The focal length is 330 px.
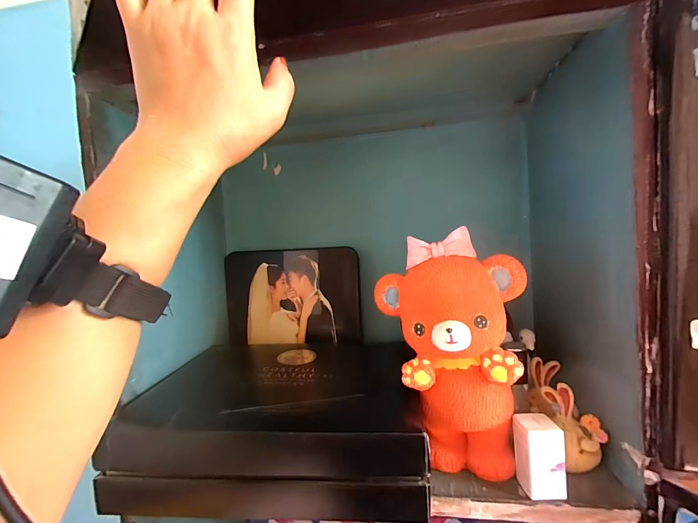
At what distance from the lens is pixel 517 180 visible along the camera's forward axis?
0.523 meters

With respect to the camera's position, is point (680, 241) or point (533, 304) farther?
point (533, 304)

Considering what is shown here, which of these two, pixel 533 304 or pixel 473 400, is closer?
pixel 473 400

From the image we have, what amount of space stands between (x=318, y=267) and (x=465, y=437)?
328mm

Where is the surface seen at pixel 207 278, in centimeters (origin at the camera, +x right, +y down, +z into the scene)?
(-22.7, 2.8, 52.5)

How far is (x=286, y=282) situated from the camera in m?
0.579

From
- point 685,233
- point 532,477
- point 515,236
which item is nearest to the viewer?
point 685,233

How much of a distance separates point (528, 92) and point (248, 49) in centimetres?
44.7

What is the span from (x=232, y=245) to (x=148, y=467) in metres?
0.370

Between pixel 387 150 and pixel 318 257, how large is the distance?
21.7cm

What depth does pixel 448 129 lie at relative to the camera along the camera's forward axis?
54.1 centimetres

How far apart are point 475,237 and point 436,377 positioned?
11.27 inches

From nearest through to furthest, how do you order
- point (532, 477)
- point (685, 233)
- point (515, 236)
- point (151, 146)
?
1. point (151, 146)
2. point (685, 233)
3. point (532, 477)
4. point (515, 236)

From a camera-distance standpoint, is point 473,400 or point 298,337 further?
point 298,337

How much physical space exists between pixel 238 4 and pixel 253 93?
0.049 metres

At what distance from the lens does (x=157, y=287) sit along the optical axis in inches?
7.77

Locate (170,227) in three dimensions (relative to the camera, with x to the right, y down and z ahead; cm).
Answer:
(-10.9, -2.1, 20.0)

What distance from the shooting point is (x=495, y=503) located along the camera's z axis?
0.318m

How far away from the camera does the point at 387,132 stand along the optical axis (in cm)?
55.1

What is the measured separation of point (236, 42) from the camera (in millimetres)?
203

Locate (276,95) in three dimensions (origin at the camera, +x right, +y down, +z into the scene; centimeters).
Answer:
(-5.1, -11.7, 23.1)

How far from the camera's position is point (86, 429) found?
18.3 centimetres

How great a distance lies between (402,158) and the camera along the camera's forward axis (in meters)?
0.562
